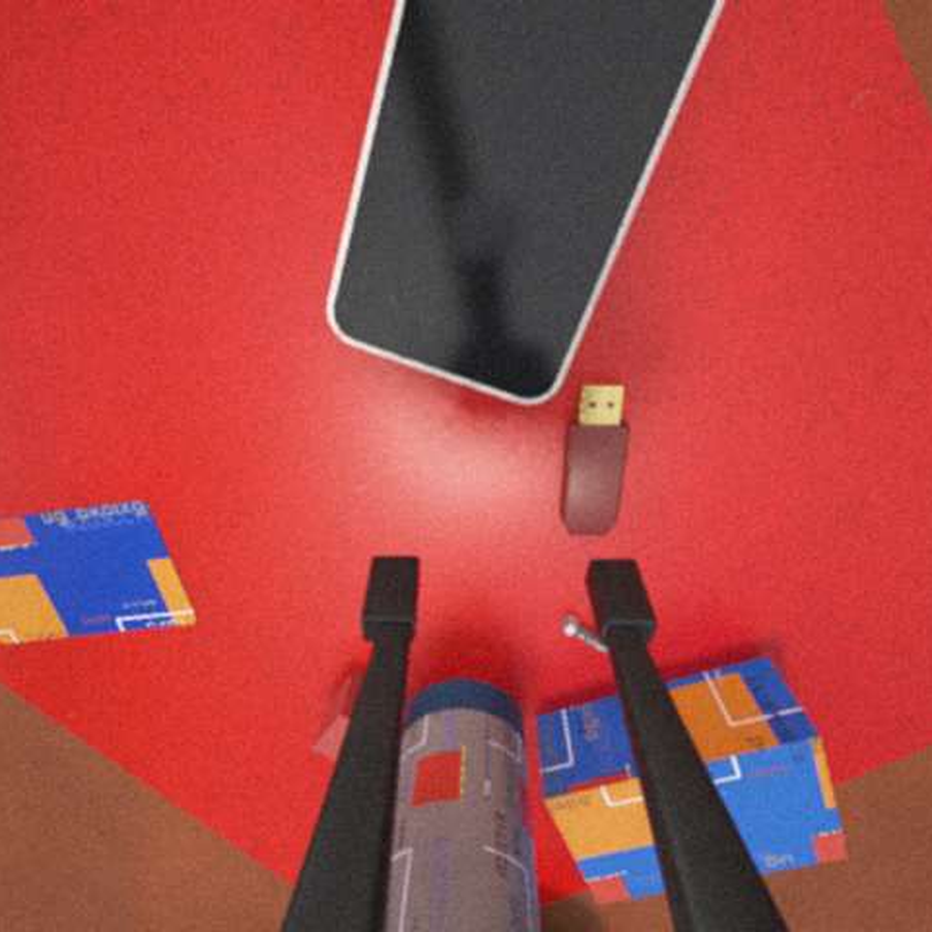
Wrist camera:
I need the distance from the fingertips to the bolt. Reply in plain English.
Something like 0.104 m.
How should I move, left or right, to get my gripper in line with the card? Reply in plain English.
The card? left.
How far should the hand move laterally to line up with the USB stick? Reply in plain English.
Should be 0.033 m right.
